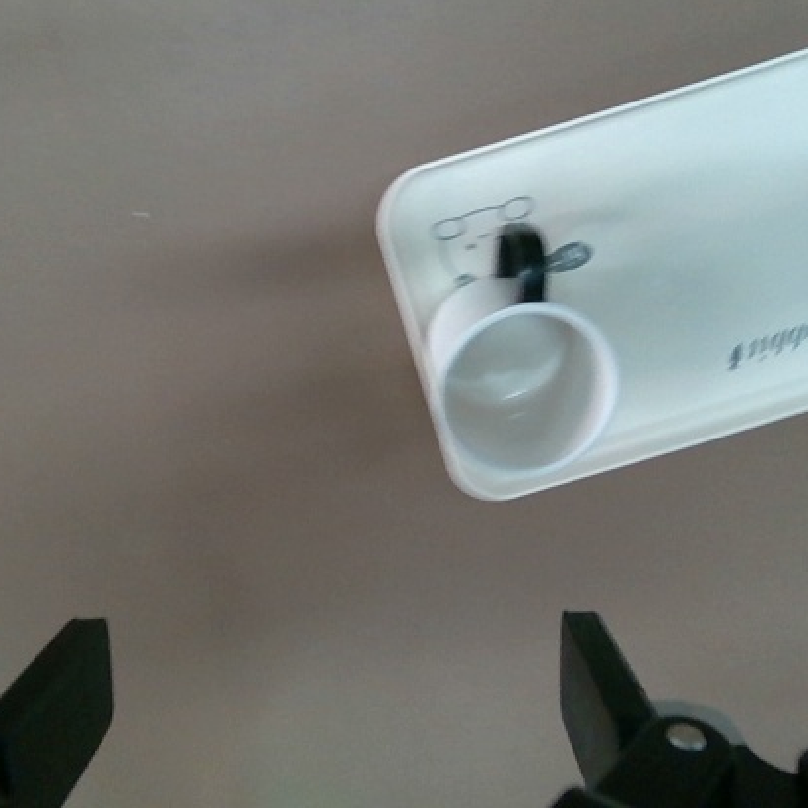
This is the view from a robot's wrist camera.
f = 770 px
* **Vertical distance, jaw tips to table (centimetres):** 30.3
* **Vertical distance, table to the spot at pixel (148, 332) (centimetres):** 0.0
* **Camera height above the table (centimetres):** 44.0
